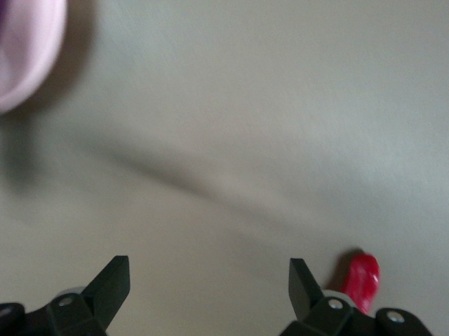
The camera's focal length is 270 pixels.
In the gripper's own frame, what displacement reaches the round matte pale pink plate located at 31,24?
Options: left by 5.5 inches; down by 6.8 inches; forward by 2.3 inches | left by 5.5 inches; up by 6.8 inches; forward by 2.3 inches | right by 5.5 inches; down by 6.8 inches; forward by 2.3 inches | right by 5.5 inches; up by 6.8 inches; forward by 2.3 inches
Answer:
left by 5.5 inches; up by 6.8 inches; forward by 2.3 inches
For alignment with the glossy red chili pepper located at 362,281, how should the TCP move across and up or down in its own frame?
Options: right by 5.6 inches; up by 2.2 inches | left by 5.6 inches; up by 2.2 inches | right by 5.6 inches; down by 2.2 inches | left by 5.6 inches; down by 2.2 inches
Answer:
right by 5.6 inches; down by 2.2 inches
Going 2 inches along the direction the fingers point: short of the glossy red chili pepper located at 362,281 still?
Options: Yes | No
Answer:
Yes
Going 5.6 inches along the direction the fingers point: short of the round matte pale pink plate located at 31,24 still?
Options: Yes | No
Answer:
No
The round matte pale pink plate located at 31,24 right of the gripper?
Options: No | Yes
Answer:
No
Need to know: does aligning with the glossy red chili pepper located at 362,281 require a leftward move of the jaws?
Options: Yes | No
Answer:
No
